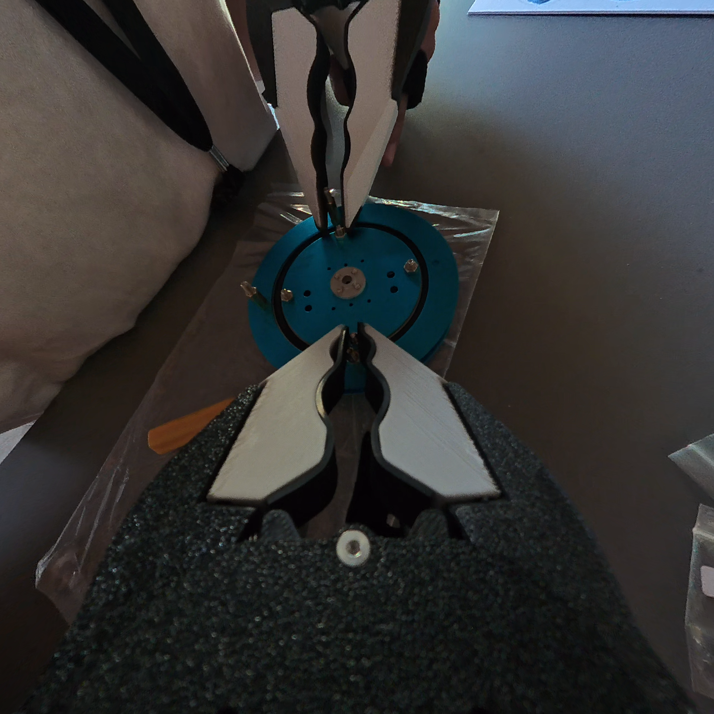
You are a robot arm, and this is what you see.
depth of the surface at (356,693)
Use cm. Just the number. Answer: 3.8
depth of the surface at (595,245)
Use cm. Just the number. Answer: 17.4
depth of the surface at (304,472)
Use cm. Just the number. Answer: 6.8
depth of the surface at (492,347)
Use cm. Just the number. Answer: 16.5
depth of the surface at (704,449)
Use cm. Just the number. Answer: 13.0
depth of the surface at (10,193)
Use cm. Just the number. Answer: 14.7
